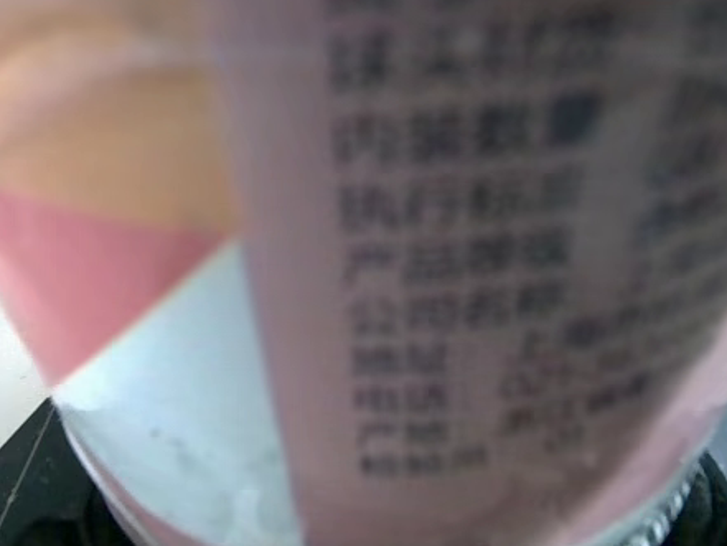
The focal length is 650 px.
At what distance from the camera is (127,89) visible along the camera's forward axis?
0.149ft

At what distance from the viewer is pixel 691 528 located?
67 mm

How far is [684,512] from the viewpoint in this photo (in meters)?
0.067

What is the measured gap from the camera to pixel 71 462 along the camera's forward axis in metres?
0.065

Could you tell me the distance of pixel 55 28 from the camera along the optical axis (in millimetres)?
46

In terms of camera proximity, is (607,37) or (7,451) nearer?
(607,37)

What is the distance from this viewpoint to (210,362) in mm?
51

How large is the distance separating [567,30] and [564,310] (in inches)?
0.82

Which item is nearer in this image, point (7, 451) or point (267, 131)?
point (267, 131)

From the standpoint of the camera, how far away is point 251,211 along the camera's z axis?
1.80 inches

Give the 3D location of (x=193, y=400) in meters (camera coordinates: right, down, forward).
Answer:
(-0.014, 0.010, 0.053)

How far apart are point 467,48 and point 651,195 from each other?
0.018 meters

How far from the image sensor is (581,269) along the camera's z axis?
5.0 centimetres

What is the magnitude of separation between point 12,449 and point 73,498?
0.033 feet

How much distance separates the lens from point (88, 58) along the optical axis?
46mm

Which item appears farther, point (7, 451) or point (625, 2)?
point (7, 451)

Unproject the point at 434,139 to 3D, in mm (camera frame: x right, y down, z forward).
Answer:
(5, -9, 44)

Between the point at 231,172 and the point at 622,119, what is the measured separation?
28mm

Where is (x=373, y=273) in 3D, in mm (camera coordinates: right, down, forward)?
(1, 0, 47)
